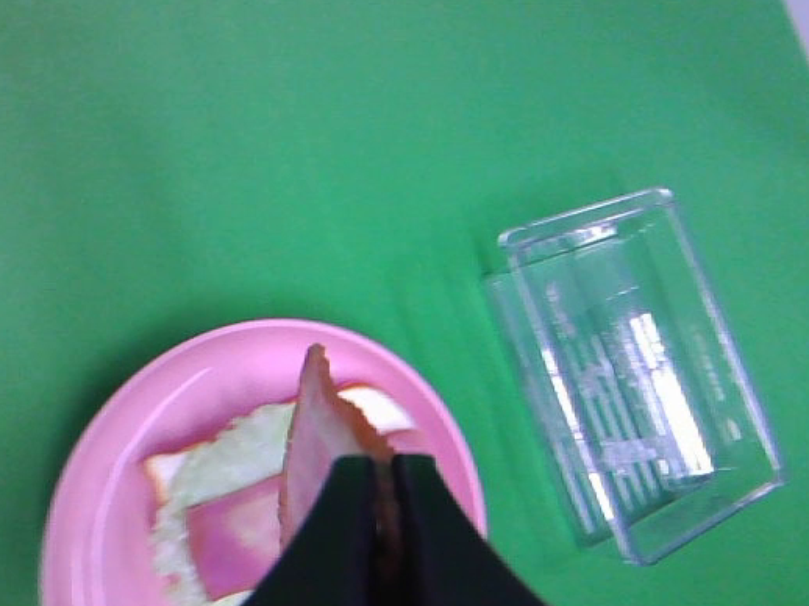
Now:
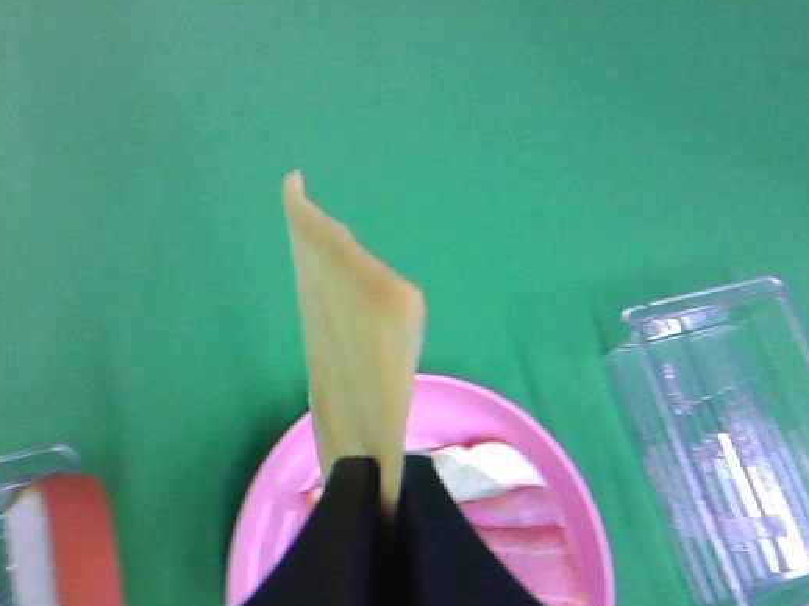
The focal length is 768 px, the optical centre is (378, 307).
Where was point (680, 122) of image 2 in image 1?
[572, 15]
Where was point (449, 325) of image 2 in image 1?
[311, 258]
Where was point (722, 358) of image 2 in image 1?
[609, 276]
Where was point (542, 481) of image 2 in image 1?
[412, 422]
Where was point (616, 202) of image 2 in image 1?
[500, 109]
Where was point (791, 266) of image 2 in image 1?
[683, 173]
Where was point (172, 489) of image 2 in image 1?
out of view
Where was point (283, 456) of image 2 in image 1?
[109, 425]
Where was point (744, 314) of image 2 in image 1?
[632, 228]
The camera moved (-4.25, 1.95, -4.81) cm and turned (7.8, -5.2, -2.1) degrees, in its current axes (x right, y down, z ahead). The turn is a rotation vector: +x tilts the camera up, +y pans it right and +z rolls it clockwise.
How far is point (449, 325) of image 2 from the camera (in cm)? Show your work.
Match in image 1: (311, 258)
Lens distortion: small
With the camera's turn undone = (311, 258) rotated by (-7.8, 5.2, 2.1) degrees = (381, 362)
Disparity in x = 381 - 449 = -68 px
Pixels from centre = 381 - 378 = 3 px
Depth = (focal length · move right - pixels from centre · move ahead) / disparity = (768 · (-4.25) - 3 · (-4.81)) / (-68) = (-3264 - (-14.43)) / (-68) = -3249.57 / (-68) = 47.8 cm
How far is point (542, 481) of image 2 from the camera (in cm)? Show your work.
Match in image 1: (412, 422)
Lens distortion: small
With the camera's turn undone = (412, 422) rotated by (-7.8, 5.2, 2.1) degrees = (478, 536)
Disparity in x = 478 - 542 = -64 px
Pixels from centre = 478 - 378 = 100 px
Depth = (focal length · move right - pixels from centre · move ahead) / disparity = (768 · (-4.25) - 100 · (-4.81)) / (-64) = (-3264 - (-481)) / (-64) = -2783 / (-64) = 43.5 cm
